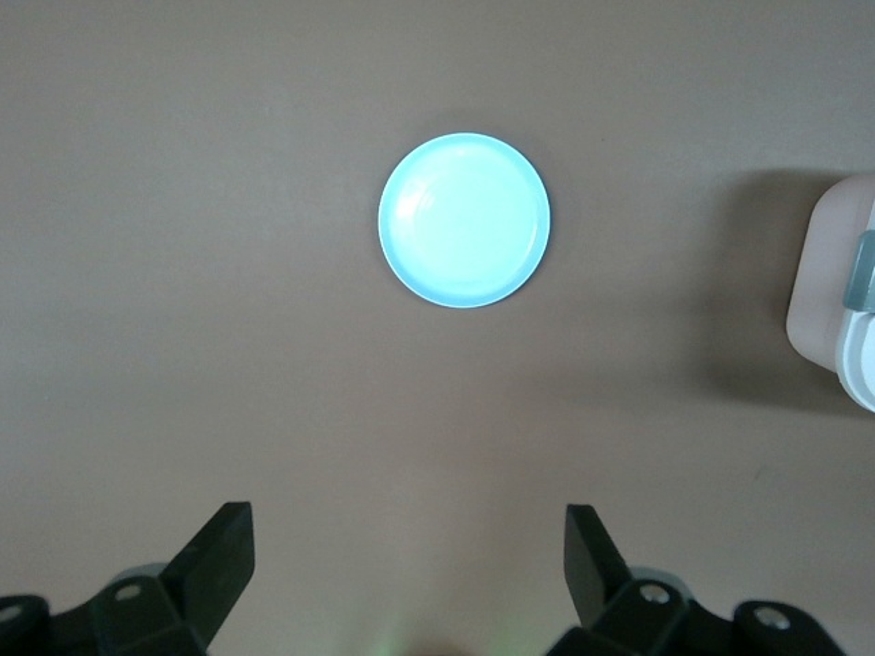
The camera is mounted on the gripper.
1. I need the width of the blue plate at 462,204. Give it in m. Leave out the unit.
0.184
